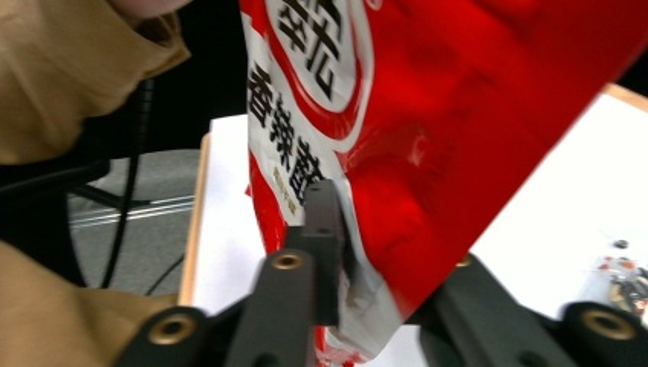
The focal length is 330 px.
Which is farther away in this picture, point (222, 323) or point (558, 164)?
point (558, 164)
What's the z-distance of point (399, 175) from the camera?
7.4 centimeters
Does point (35, 178) sit beyond the 70 centimeters mark from the camera?
no
